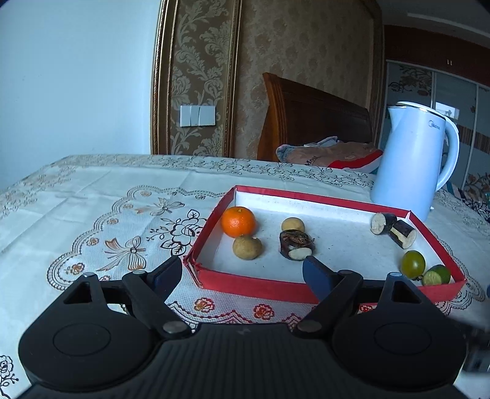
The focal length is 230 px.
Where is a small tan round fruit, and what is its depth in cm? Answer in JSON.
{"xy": [247, 247], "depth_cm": 23.9}
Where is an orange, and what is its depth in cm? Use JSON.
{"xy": [237, 219], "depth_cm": 27.2}
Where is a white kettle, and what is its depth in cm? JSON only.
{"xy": [407, 182], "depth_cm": 36.5}
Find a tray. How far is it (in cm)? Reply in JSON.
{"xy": [337, 223], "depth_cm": 33.5}
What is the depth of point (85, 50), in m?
0.57
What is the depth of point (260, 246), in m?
0.25
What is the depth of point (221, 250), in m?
0.26
